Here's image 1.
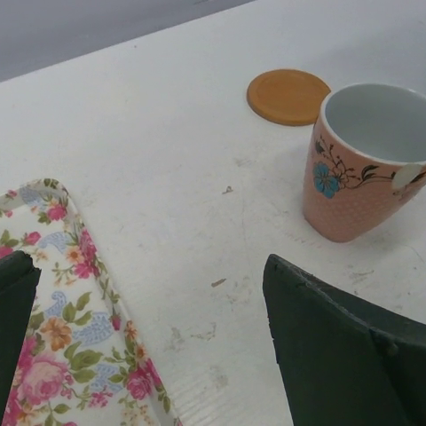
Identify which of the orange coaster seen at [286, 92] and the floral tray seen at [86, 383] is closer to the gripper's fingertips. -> The floral tray
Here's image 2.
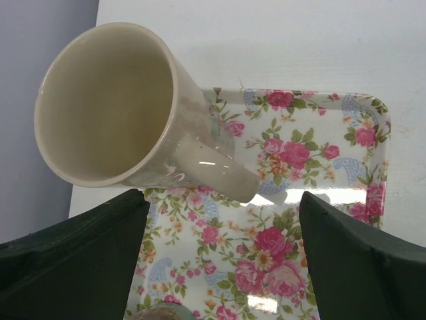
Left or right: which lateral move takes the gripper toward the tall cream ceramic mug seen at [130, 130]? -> Left
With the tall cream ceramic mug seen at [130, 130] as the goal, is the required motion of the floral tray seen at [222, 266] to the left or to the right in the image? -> Left
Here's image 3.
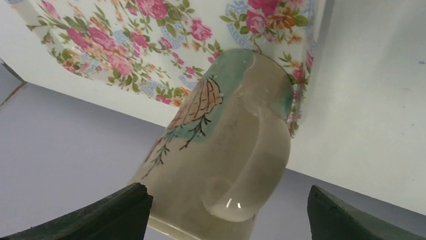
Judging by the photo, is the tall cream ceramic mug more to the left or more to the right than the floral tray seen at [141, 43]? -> Right
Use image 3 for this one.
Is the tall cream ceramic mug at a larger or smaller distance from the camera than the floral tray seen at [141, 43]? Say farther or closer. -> Closer
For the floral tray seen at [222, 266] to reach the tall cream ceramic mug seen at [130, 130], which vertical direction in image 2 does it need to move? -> Up
